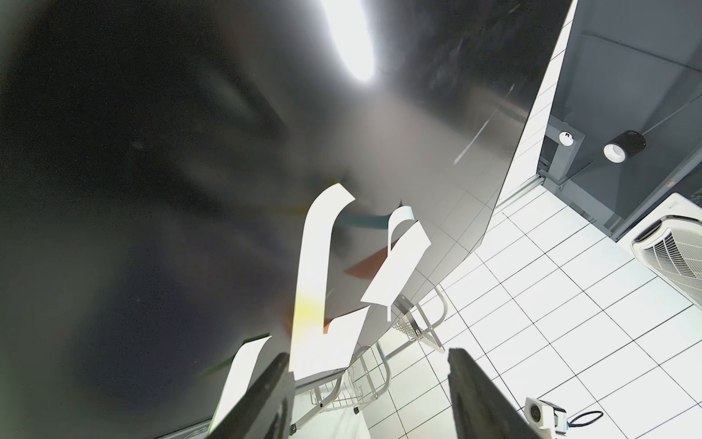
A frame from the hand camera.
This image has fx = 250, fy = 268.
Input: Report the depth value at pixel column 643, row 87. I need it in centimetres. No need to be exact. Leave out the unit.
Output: 187
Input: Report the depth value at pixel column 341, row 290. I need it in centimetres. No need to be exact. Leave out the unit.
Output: 19
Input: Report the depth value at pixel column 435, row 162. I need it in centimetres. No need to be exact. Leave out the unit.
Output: 15
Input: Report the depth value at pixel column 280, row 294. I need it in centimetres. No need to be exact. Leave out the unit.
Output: 14
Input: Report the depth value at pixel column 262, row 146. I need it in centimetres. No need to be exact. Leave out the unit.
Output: 8
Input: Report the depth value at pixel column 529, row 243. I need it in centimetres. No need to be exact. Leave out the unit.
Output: 81
